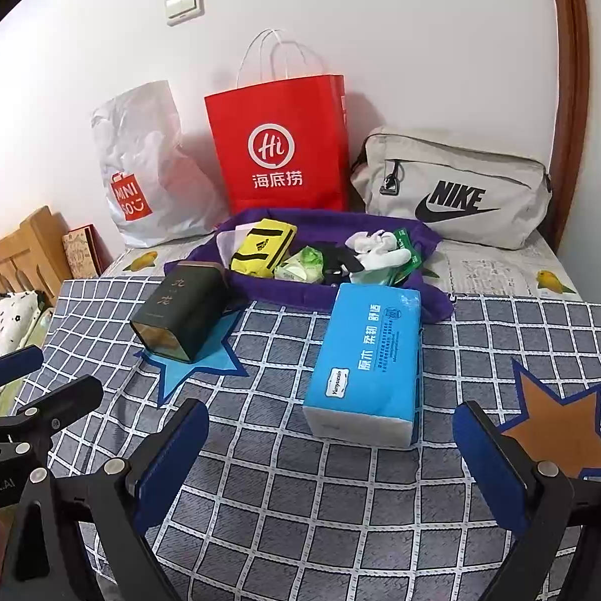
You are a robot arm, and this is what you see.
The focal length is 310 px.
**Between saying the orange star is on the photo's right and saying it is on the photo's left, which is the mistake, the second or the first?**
the second

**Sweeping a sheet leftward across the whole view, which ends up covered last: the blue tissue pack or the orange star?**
the blue tissue pack

